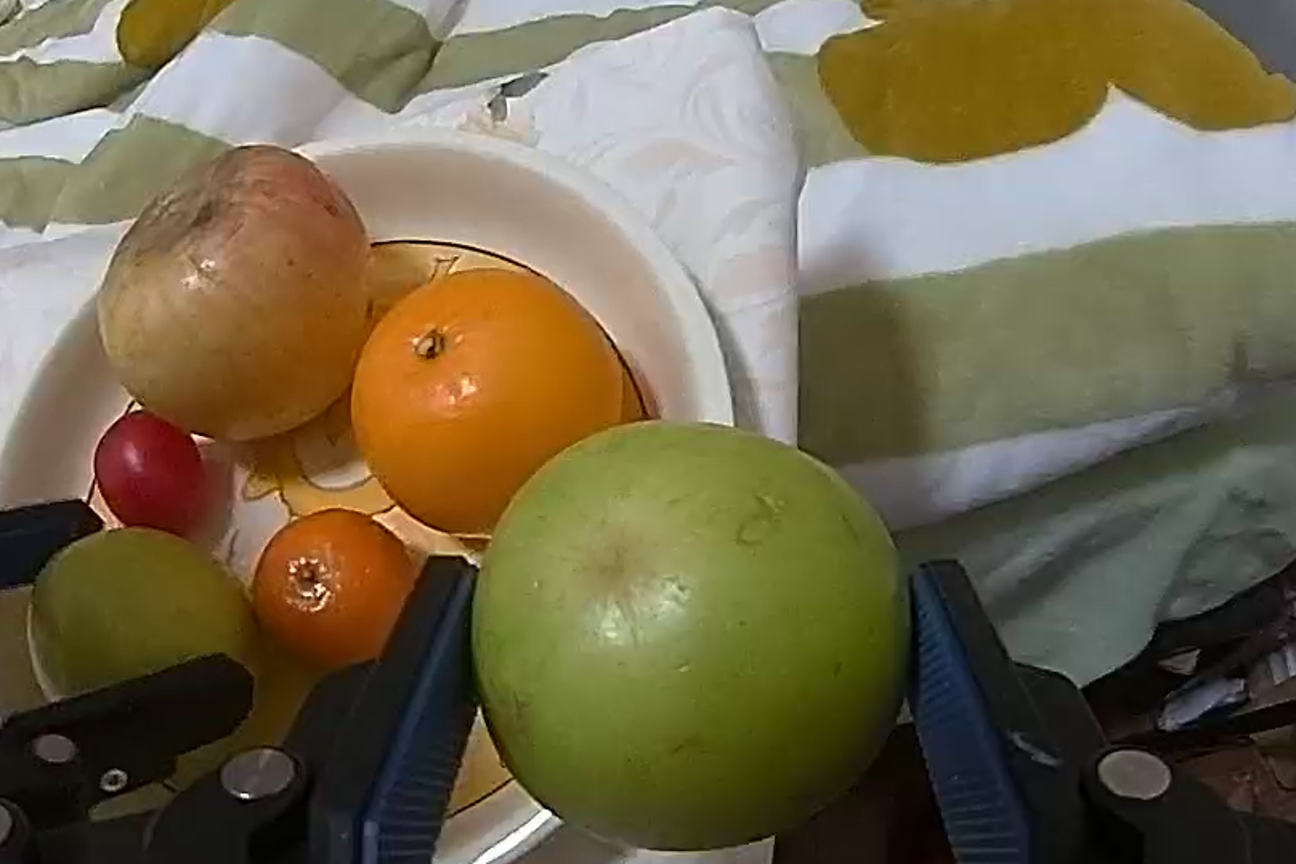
Input: Could you tell me whether the green fruit @ (688,605) would fit into a gap 0.9 inches wide? True or false?
Output: false
Input: Of the small orange fruit @ (485,374) and the green fruit @ (688,605), which has the smaller depth?
Output: green fruit
Input: What's the camera depth reading for the red cherry tomato @ (154,483)? I need it in inches. Just the number.
Output: 8.5
Input: Please give distance of the small orange fruit @ (485,374) from the plate @ (440,201). I need it in inches. Just the number.
Output: 3.5
Input: Compute the norm of the vector from the red cherry tomato @ (154,483) to the green fruit @ (688,605). I need it in inches. Just the number.
Output: 7.0
